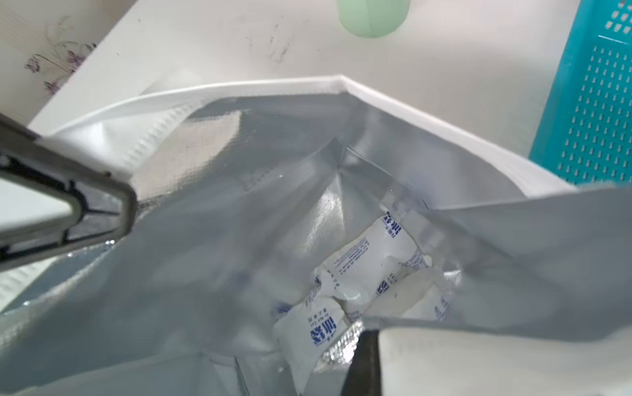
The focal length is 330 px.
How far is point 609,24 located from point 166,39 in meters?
0.63

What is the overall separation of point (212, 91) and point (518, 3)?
18.65 inches

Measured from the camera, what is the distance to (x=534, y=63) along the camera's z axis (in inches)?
14.57

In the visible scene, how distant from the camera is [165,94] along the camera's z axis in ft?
0.39

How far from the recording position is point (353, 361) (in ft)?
0.28

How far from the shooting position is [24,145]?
0.346 feet

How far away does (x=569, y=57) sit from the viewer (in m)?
0.27

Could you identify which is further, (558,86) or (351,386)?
(558,86)

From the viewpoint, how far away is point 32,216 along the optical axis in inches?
4.35

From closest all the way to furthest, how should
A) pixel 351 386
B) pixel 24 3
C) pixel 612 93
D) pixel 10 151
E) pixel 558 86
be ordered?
pixel 351 386 < pixel 10 151 < pixel 558 86 < pixel 612 93 < pixel 24 3

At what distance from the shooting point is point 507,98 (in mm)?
370

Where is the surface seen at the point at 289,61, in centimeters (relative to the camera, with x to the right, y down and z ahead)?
(-3.6, -18.5, 47.3)

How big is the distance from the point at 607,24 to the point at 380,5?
0.29 meters

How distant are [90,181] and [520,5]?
513 millimetres

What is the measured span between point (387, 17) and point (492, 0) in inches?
6.25

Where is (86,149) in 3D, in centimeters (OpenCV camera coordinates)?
(-6.8, -1.5, 11.4)

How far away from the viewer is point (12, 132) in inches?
4.18

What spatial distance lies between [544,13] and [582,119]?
0.518 feet

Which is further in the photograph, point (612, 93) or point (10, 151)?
point (612, 93)

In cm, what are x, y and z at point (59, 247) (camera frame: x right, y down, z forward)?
(-7.5, 1.3, 11.6)

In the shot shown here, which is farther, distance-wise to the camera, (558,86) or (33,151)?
(558,86)

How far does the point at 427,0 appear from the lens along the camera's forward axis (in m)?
0.44

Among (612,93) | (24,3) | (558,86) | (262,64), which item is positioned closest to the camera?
(558,86)
